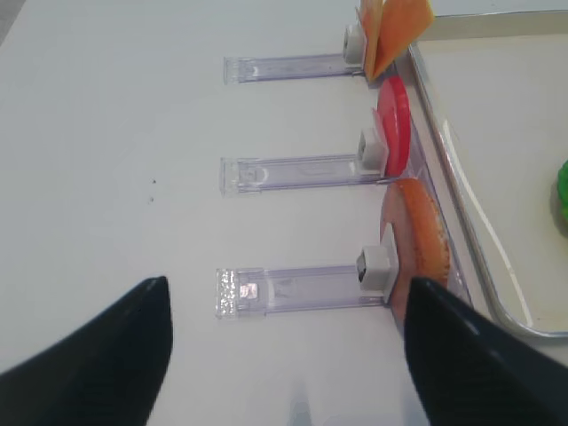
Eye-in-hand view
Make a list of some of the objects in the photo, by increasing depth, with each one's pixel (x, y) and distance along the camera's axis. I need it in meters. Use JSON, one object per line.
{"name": "orange brown disc", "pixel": [419, 231], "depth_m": 0.249}
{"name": "white plastic block", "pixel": [377, 266], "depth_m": 0.292}
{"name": "clear plastic rail", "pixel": [240, 292], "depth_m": 0.331}
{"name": "red disc", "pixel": [393, 109], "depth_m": 0.337}
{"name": "white plastic block", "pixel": [373, 152], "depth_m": 0.368}
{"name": "clear plastic rail", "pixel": [239, 175], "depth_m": 0.399}
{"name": "silver metal tray", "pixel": [492, 90], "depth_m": 0.449}
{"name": "white plastic block", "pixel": [354, 39], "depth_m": 0.458}
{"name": "clear plastic rail", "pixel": [237, 70], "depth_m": 0.488}

